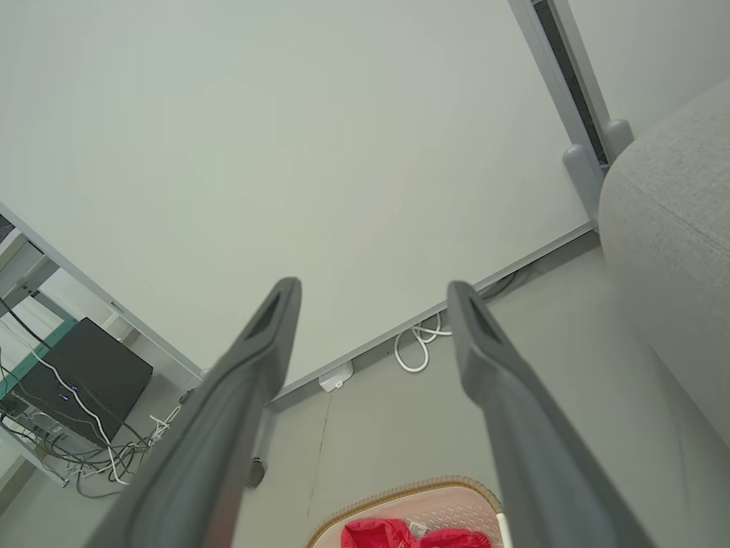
please estimate depth for the surface at x=275, y=173
Roughly is fine. Don't use digits.
Answer: Sixty-eight centimetres.
please estimate depth for the surface at x=476, y=373
Roughly is fine. Don't use digits.
Answer: Eight centimetres.
please estimate depth for the surface at x=412, y=30
Roughly is fine. Don't use digits.
Answer: Fifty-six centimetres.
please estimate depth for the surface at x=497, y=144
Roughly is fine. Don't use digits.
Answer: Sixty-four centimetres.
please estimate depth for the surface at x=172, y=141
Roughly is fine. Don't use digits.
Answer: Sixty-six centimetres.
please estimate depth for the surface at x=153, y=261
Roughly is fine. Don't use digits.
Answer: Seventy-nine centimetres.
Where along the depth axis is the surface at x=626, y=137, counting from the camera? Roughly is fine. Don't use digits.
Answer: Sixty-two centimetres.
Checking: how far is the surface at x=476, y=373 from the surface at x=172, y=141? Roughly is fine. Don't use digits.
Answer: Seventy-three centimetres.
